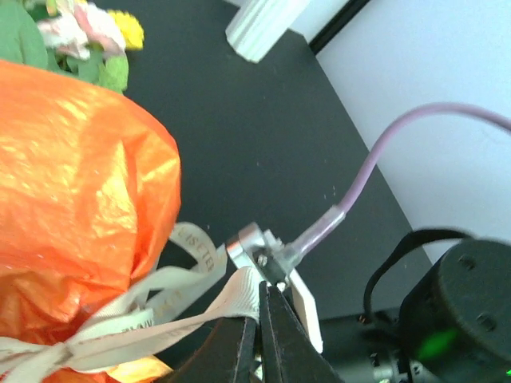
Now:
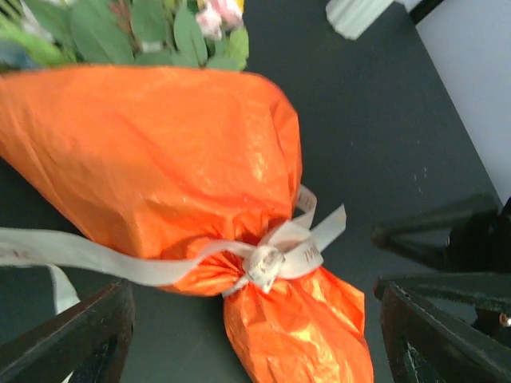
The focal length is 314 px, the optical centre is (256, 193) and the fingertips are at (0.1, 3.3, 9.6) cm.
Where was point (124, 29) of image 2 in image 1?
out of view
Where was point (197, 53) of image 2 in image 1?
[27, 58]
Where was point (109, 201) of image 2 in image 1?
out of view
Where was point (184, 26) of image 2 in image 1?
[6, 22]
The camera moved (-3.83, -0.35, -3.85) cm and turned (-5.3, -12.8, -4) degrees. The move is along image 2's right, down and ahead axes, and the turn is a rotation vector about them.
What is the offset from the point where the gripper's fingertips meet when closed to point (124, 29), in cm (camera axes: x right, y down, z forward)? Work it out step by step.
In image 1: out of view, so can't triangulate
Estimated depth ≈ 22.9 cm
Right of the camera ≈ -9.8 cm
Down from the camera ≈ -12.1 cm
From the fingertips = (right, down, depth) - fingertips = (-9.8, -12.1, 22.9) - (0.1, 3.3, 9.6) = (-9.9, -15.4, 13.3) cm
Between the fingers? no
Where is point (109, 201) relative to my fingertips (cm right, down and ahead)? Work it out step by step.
In image 1: out of view, so can't triangulate
Estimated depth ≈ 20.4 cm
Right of the camera = (x - centre x) × depth / focal length = (109 - 256) × 20.4 / 314 = -9.6 cm
Down from the camera = (y - centre y) × depth / focal length = (201 - 193) × 20.4 / 314 = 0.5 cm
From the fingertips = (right, down, depth) - fingertips = (-9.6, 0.5, 20.4) - (0.1, 3.3, 9.6) = (-9.7, -2.8, 10.8) cm
Between the fingers? no
